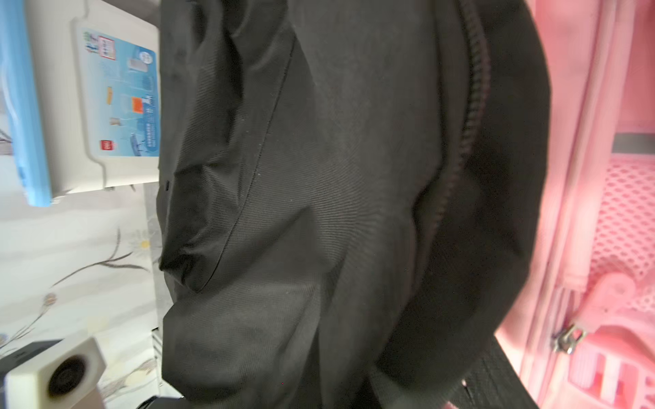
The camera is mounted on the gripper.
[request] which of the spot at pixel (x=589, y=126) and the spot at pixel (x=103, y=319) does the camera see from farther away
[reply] the spot at pixel (x=103, y=319)
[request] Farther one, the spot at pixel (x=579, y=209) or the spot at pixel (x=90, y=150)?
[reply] the spot at pixel (x=90, y=150)
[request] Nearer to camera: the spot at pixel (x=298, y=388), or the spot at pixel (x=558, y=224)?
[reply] the spot at pixel (x=298, y=388)
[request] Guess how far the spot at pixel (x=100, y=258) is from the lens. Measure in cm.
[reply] 57.5 cm
